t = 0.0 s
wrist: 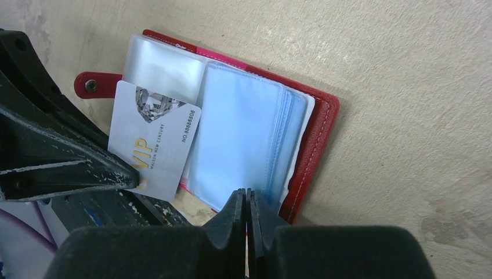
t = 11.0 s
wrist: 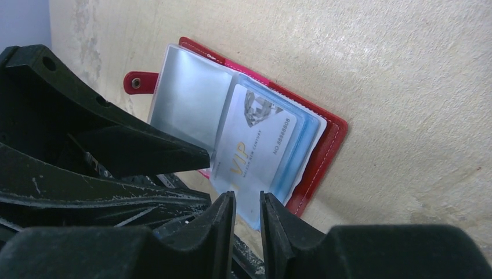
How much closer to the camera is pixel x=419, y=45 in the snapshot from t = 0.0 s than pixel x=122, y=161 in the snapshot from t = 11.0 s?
0.073 m
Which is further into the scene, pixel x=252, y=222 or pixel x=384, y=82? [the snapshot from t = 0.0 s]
Pixel x=384, y=82
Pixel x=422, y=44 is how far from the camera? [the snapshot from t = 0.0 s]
Approx. 0.103 m
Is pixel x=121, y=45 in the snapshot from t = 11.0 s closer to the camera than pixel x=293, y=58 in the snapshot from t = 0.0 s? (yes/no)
No
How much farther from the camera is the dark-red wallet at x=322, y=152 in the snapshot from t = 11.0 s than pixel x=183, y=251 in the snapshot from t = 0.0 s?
0.118 m
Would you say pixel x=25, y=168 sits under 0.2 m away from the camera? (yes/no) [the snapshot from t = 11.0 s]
Yes
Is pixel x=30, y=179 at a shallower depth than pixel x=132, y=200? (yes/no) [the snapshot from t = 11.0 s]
Yes
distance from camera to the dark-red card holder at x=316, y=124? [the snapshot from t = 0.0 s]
Approx. 0.130 m
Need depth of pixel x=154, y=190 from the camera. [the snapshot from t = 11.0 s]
Approx. 0.144 m
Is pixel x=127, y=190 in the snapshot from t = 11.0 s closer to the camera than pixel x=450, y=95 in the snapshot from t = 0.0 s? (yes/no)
No
